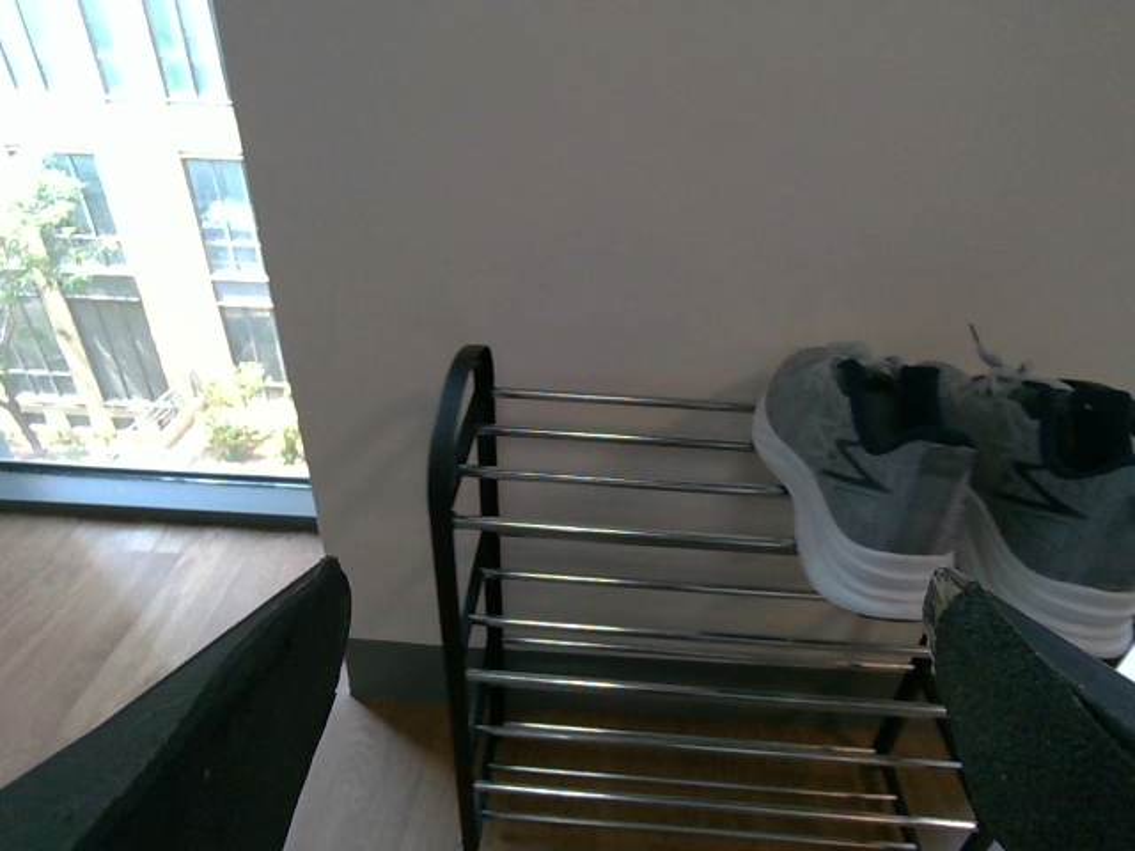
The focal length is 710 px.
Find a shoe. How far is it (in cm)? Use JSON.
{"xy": [848, 429], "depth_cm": 37.0}
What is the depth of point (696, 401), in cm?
56.0
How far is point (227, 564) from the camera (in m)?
1.016
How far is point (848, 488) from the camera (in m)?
0.366
